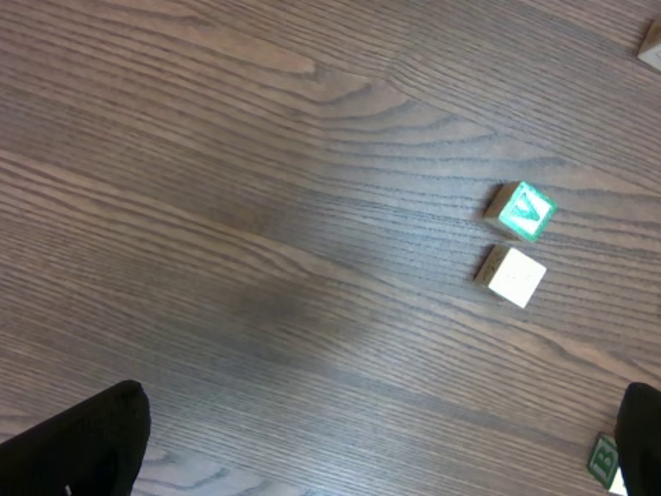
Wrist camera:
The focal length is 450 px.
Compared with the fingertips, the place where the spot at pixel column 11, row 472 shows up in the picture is lower.
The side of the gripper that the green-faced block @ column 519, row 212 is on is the right.
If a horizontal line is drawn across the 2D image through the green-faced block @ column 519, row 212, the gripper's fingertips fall below it.
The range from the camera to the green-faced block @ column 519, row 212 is 11 inches.
